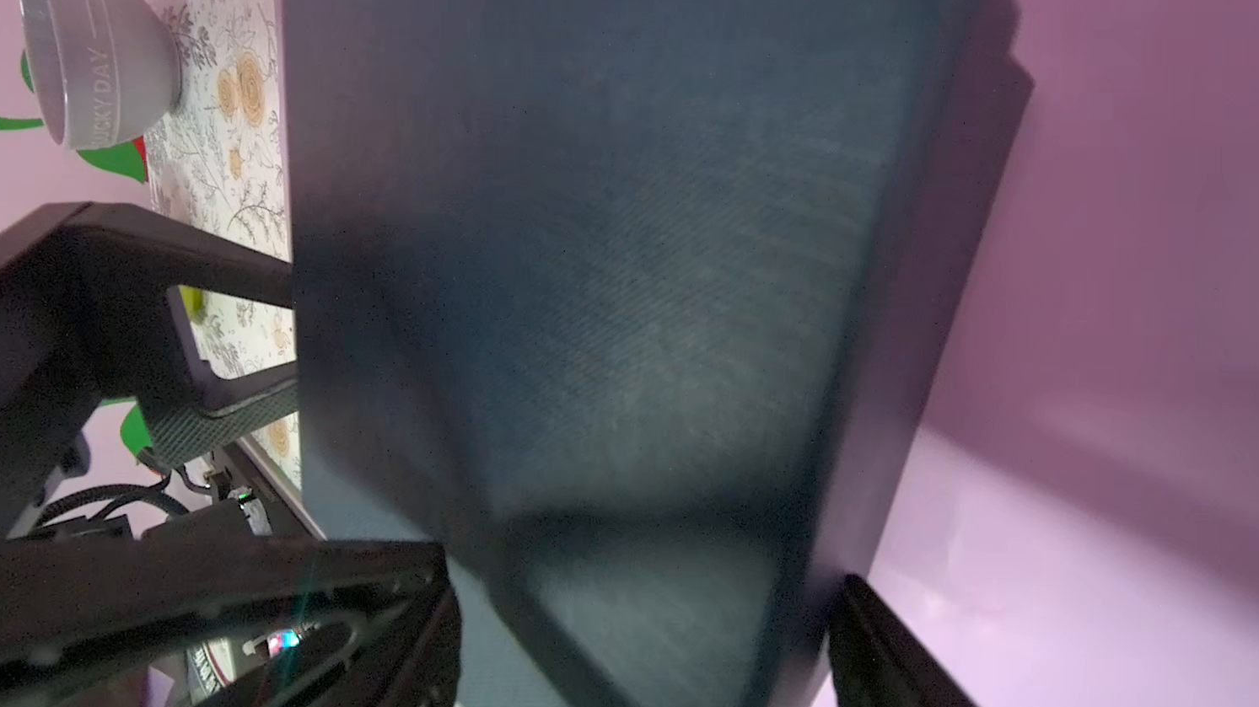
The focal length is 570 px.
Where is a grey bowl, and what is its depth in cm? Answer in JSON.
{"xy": [101, 51], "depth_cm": 34.6}
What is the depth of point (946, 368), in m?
0.119
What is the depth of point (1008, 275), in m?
0.110
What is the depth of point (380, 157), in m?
0.100
